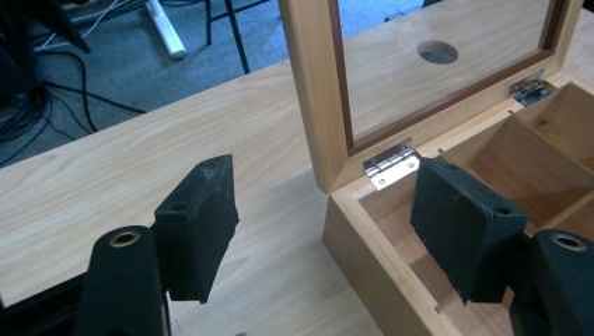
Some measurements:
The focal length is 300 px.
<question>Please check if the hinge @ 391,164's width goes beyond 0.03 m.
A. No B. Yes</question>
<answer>A. No</answer>
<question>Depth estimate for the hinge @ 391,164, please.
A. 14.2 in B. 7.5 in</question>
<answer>B. 7.5 in</answer>
